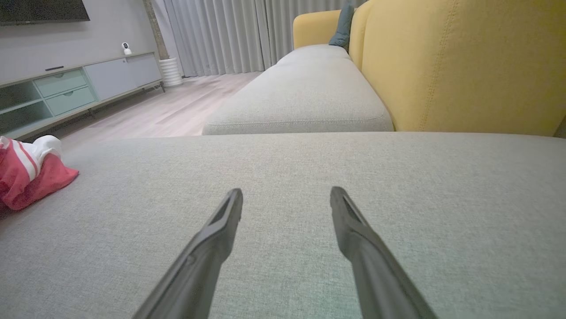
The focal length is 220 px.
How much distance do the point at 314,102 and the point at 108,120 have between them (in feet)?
7.58

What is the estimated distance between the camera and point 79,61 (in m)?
2.13

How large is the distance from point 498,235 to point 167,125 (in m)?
1.97

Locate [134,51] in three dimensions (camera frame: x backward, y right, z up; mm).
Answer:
(-2775, -1944, 1647)

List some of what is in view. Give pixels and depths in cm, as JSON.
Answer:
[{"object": "low cabinet", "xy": [66, 88], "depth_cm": 175.5}]

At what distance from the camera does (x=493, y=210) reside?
0.20 metres

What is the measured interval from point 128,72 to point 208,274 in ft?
10.14

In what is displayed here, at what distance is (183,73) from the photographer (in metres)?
3.79

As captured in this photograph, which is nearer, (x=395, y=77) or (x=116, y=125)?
(x=395, y=77)

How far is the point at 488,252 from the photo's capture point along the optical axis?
167 mm

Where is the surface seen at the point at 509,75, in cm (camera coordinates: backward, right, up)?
(-38.2, 42.0, 18.8)

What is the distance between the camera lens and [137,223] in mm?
236

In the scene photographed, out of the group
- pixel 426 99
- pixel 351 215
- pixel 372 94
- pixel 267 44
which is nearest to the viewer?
pixel 351 215

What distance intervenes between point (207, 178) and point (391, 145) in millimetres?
272

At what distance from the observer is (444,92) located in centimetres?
43.8

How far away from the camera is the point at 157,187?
0.953ft

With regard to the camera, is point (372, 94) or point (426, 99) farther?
point (372, 94)

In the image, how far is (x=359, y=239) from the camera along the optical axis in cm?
7.7
